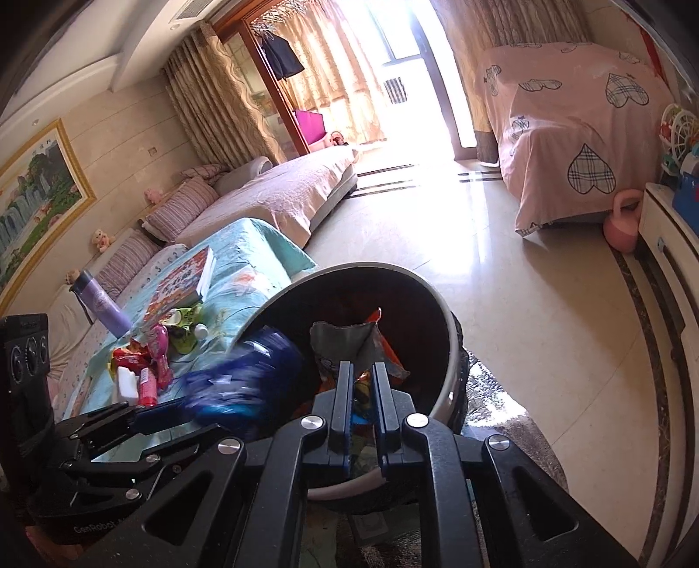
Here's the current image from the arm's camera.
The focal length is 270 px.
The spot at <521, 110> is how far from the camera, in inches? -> 29 in
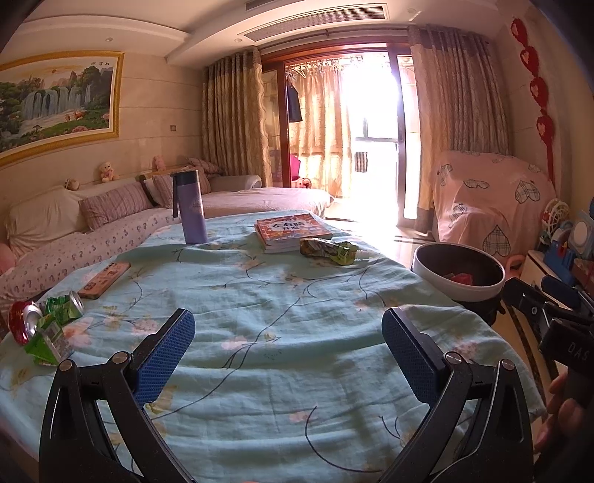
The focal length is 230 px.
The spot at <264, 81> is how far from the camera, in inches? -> 96 in
